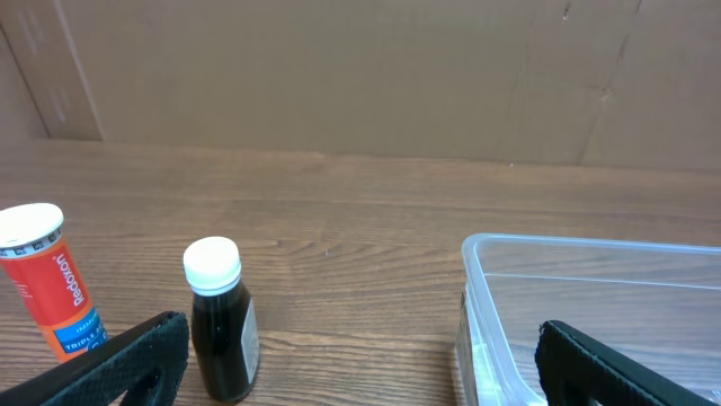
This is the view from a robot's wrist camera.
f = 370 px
If only the left half of the picture were blacked out, would the dark bottle at (223, 331) be mostly blacked out too?
[A] no
[B] yes
=> [B] yes
Shifting the gripper to the camera's left: is that moving closer to the dark bottle at (223, 331)?
[A] yes
[B] no
=> [A] yes
Which side of the frame should the arm head for if it wants to avoid the white cap at (211, 258): right or left?
[A] right
[B] left
=> [A] right
